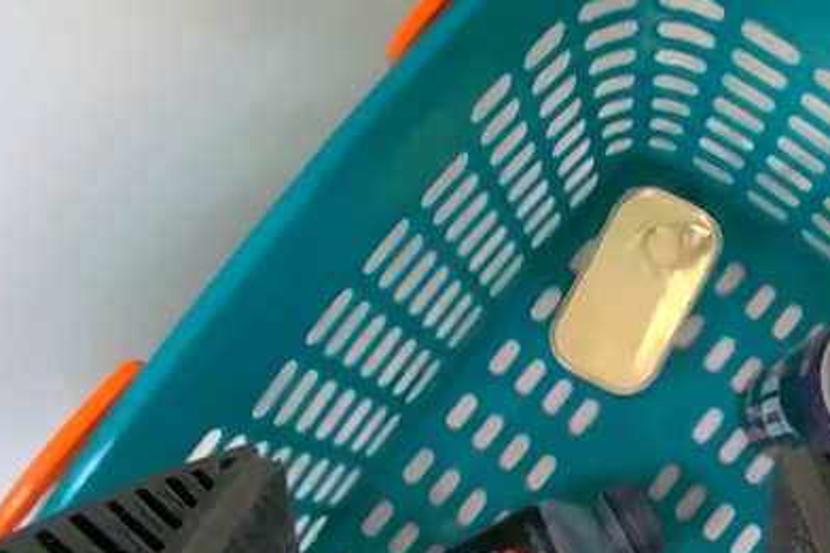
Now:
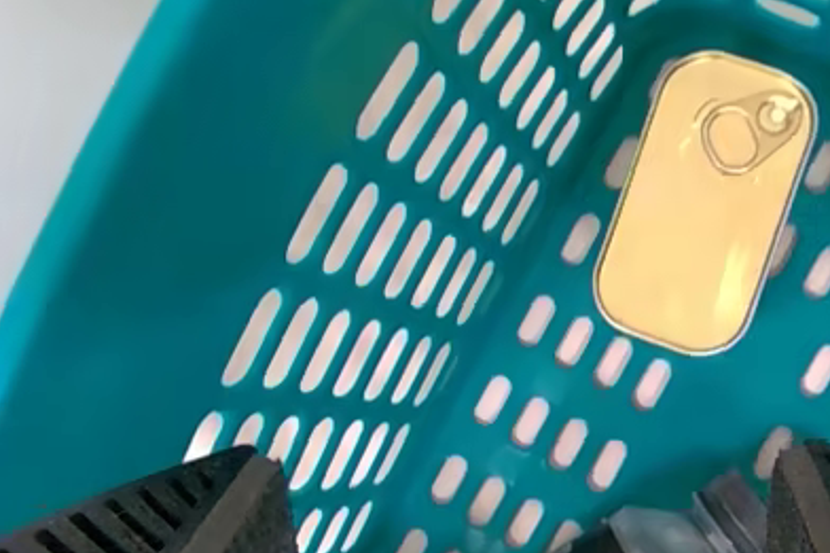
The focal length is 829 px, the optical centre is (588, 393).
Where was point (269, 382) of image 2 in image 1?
[328, 351]
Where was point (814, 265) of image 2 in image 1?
[712, 349]
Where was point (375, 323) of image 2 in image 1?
[398, 329]
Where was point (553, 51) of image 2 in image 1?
[549, 171]
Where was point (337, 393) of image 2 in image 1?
[363, 373]
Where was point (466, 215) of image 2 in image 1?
[471, 269]
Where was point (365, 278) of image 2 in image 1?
[400, 296]
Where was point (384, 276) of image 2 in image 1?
[411, 298]
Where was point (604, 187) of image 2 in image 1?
[567, 270]
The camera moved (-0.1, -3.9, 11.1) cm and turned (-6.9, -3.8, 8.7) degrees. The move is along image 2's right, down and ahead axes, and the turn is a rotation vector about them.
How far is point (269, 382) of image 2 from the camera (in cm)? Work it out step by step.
Match in image 1: (328, 351)
Lens distortion: small
Without the rotation = (328, 351) rotated by (6.9, 3.8, -8.7) degrees = (374, 288)
Parallax in x = 374 − 269 = 105 px
Pixels from centre = 374 − 588 = -214 px
Depth = (focal length × move right − pixels from centre × move ahead) ÷ parallax = (829 × (-0.1) − (-214) × 11.1) ÷ 105 = (-82.9 − (-2375.4)) ÷ 105 = 2292.5 ÷ 105 = 21.8 cm
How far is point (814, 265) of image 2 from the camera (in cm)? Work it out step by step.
Match in image 1: (712, 349)
Lens distortion: small
Without the rotation = (712, 349) rotated by (6.9, 3.8, -8.7) degrees = (755, 224)
Parallax in x = 755 − 814 = -59 px
Pixels from centre = 755 − 588 = 167 px
Depth = (focal length × move right − pixels from centre × move ahead) ÷ parallax = (829 × (-0.1) − 167 × 11.1) ÷ (-59) = (-82.9 − 1853.7) ÷ (-59) = -1936.6 ÷ (-59) = 32.8 cm
